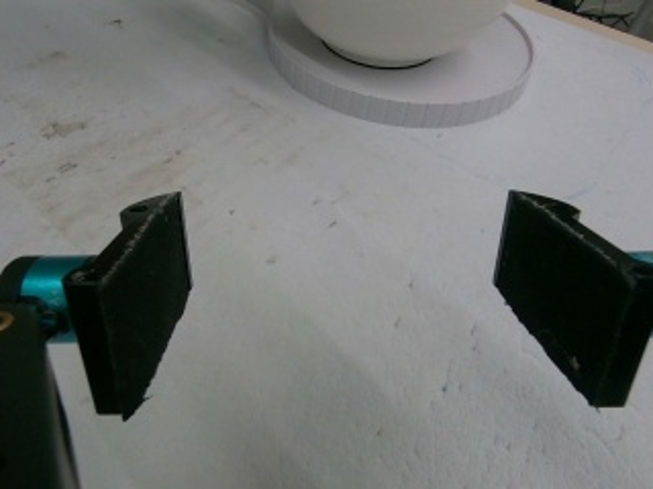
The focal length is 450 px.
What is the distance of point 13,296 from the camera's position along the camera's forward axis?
7.6 centimetres

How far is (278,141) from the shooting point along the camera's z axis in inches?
8.78

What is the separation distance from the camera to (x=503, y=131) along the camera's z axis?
245 millimetres

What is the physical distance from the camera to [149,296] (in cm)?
8.7

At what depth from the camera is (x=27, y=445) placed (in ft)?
0.153

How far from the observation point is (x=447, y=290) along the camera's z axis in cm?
17.6

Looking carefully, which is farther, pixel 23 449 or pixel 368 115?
pixel 368 115

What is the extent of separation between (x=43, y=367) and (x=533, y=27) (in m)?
0.375

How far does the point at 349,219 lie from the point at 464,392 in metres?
0.083

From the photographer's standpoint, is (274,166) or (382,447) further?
(274,166)

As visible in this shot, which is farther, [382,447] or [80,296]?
[382,447]

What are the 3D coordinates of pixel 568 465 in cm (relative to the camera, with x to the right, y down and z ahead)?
(7.4, 6.8, 13.9)

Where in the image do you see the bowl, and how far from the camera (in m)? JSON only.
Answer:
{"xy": [396, 27], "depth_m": 0.212}

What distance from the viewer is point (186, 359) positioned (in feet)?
0.486

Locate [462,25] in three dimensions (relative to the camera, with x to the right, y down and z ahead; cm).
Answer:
(6.5, -10.6, 21.6)

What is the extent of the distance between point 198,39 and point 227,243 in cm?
17.1

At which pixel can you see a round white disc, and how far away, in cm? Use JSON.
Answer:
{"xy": [407, 86], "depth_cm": 24.1}

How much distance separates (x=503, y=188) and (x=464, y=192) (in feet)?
0.066

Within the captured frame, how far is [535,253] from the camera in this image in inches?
3.93
